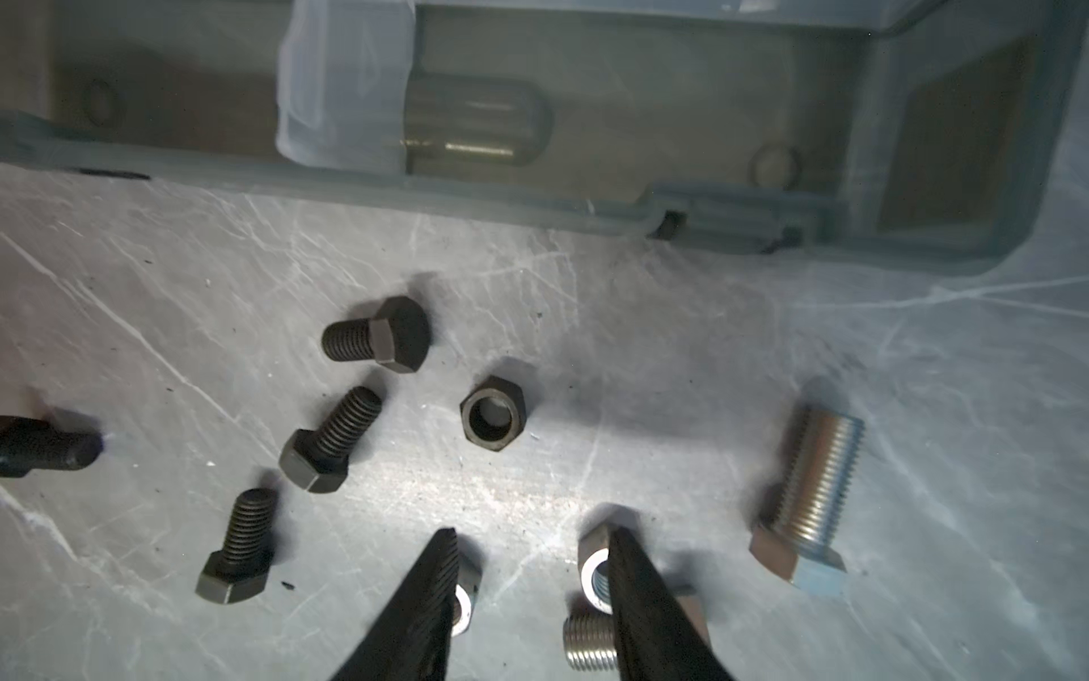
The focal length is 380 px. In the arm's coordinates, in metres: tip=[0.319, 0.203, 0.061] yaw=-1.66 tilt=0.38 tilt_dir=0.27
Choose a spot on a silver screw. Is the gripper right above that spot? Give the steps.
Silver screw: pixel (813, 501)
Spot straight below the gripper: (545, 462)
Offset right in the picture ≈ 0.083 m
Offset up in the picture ≈ -0.002 m
Picture right, in the arm's axes = (cos(yaw), sin(yaw)) = (cos(-1.66), sin(-1.66)) = (-0.089, -0.996)
Picture up, in the arm's axes = (-sin(yaw), cos(yaw)) = (0.996, -0.089)
Move = offset right × picture right + offset up × picture up = 0.083 × (-0.089, -0.996) + (-0.002) × (0.996, -0.089) = (-0.009, -0.082) m
Goal = tip + move = (0.319, 0.203) + (-0.009, -0.082) = (0.310, 0.121) m
Distance to move = √((-0.009)² + (-0.082)²) = 0.082 m
Lined up (within 0.02 m)? 0.082 ≥ 0.02, so no
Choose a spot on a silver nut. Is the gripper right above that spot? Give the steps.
Silver nut: pixel (592, 559)
Spot straight below the gripper: (545, 462)
Offset right in the picture ≈ 0.018 m
Offset up in the picture ≈ -0.028 m
Picture right, in the arm's axes = (cos(yaw), sin(yaw)) = (cos(-1.66), sin(-1.66)) = (-0.089, -0.996)
Picture up, in the arm's axes = (-sin(yaw), cos(yaw)) = (0.996, -0.089)
Move = offset right × picture right + offset up × picture up = 0.018 × (-0.089, -0.996) + (-0.028) × (0.996, -0.089) = (-0.029, -0.015) m
Goal = tip + move = (0.319, 0.203) + (-0.029, -0.015) = (0.290, 0.188) m
Distance to move = √((-0.029)² + (-0.015)²) = 0.033 m
Lined up (within 0.02 m)? 0.033 ≥ 0.02, so no
